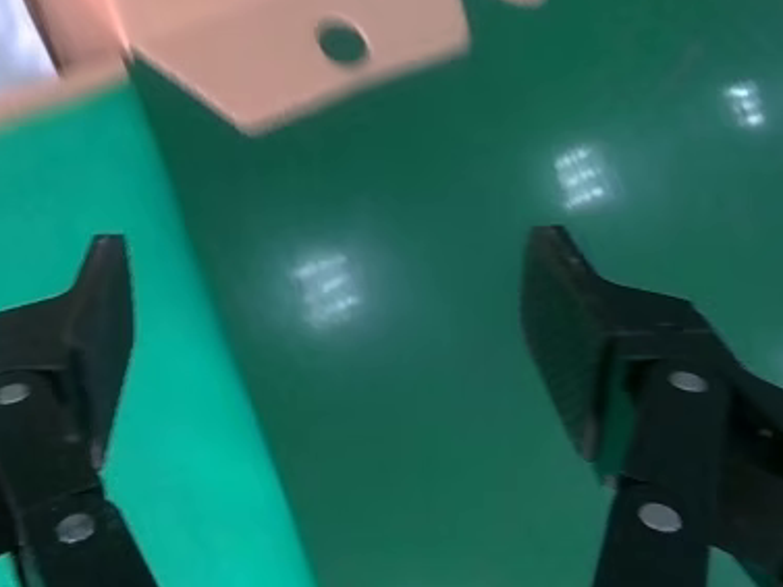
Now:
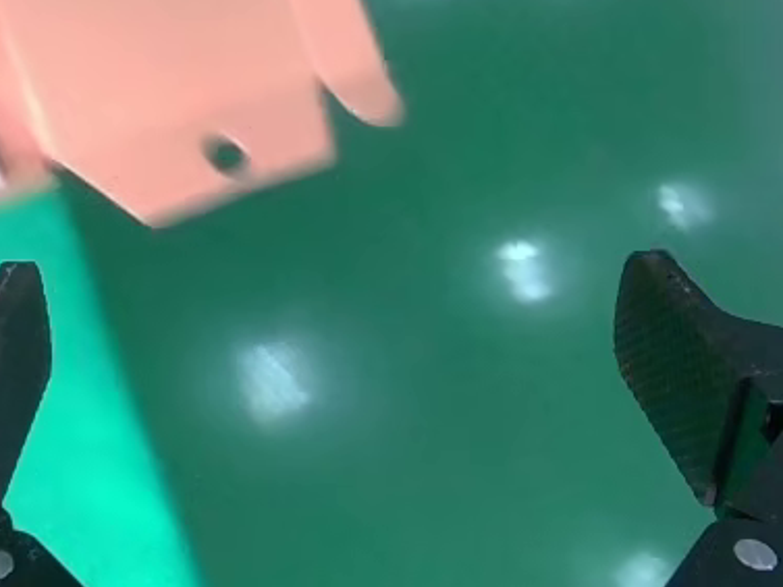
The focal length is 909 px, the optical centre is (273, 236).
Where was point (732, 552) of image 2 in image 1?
on the gripper
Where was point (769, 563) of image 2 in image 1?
on the gripper
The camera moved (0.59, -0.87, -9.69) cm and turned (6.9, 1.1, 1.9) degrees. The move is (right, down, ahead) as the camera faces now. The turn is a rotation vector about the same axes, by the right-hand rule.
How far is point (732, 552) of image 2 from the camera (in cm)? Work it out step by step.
Match in image 1: it moves with the camera, so can't triangulate
Depth by eye ≈ 8.0 cm
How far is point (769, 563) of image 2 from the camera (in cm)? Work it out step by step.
Match in image 1: it moves with the camera, so can't triangulate
Depth by eye ≈ 7.9 cm
